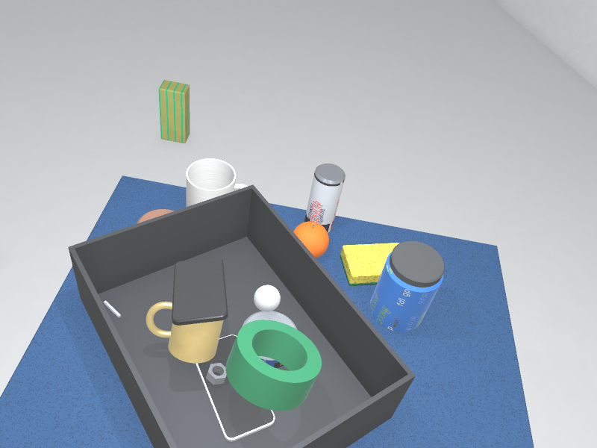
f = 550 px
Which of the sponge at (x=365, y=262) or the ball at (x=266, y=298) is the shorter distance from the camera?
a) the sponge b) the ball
b) the ball
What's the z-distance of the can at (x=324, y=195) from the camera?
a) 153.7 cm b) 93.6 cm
b) 93.6 cm
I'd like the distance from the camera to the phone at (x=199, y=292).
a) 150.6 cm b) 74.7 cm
b) 74.7 cm
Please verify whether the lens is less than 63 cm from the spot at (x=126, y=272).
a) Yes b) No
b) No
